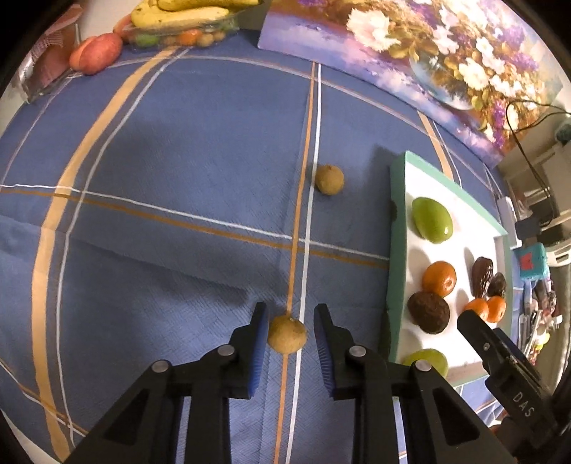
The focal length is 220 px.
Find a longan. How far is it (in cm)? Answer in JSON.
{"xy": [286, 336], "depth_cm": 12.4}
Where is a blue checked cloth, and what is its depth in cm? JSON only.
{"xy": [178, 161], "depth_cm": 15.0}
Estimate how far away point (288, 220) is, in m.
0.163
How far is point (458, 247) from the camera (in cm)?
21.4
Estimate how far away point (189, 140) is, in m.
0.156
